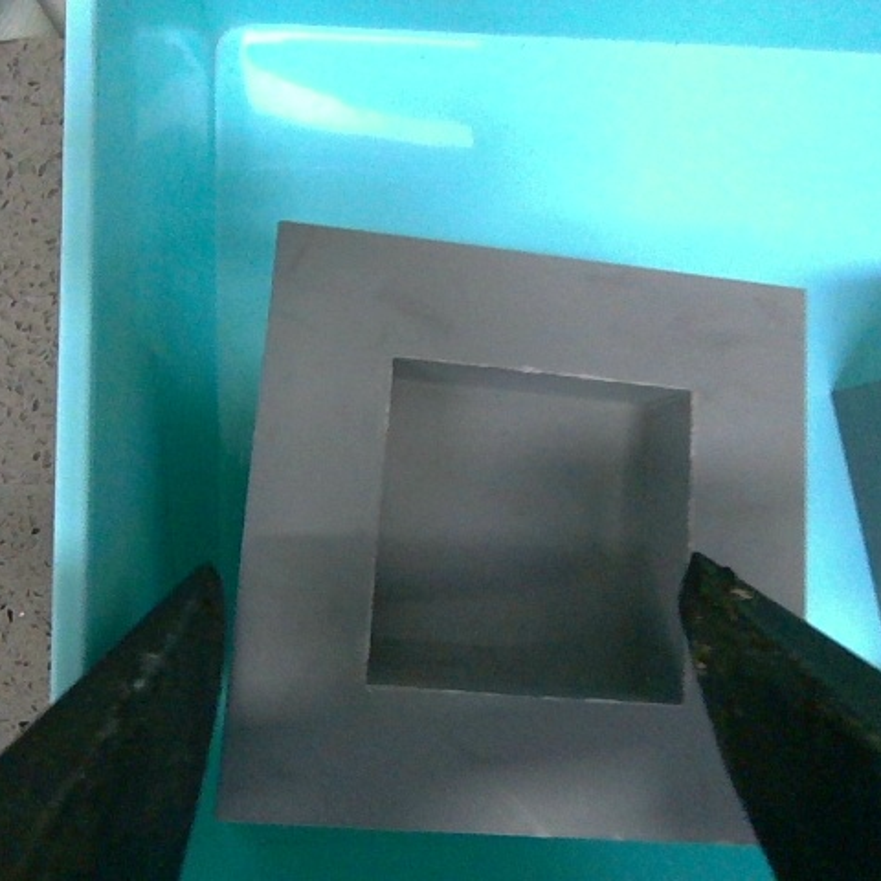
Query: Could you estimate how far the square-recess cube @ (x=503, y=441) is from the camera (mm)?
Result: Around 121 mm.
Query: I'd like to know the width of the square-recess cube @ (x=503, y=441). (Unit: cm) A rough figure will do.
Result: Around 9 cm.
